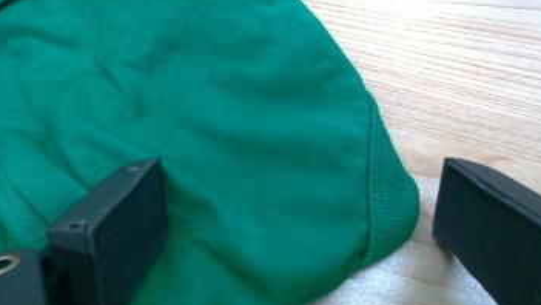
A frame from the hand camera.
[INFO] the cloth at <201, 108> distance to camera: 0.098 m
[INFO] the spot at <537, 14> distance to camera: 0.145 m
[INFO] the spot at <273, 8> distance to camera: 0.104 m
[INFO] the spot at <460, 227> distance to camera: 0.077 m
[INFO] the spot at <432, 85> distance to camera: 0.127 m
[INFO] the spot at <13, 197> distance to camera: 0.089 m
